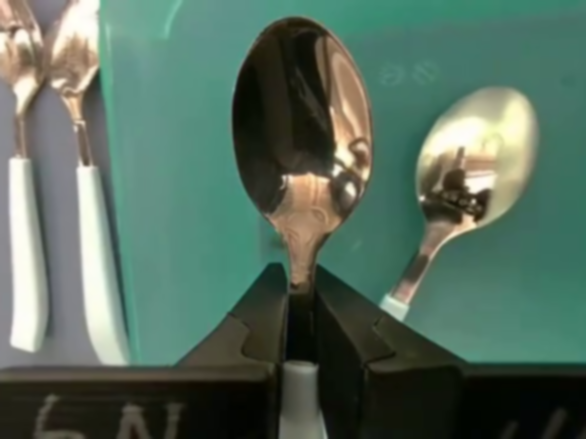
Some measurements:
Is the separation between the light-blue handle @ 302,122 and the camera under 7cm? no
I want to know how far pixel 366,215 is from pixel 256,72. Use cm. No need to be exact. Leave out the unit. 6
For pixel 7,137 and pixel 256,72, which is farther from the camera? pixel 7,137
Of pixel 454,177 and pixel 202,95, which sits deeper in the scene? pixel 202,95
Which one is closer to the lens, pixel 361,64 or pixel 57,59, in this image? pixel 361,64
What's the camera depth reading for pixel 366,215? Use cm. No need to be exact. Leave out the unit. 13
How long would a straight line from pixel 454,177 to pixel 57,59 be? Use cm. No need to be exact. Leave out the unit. 15
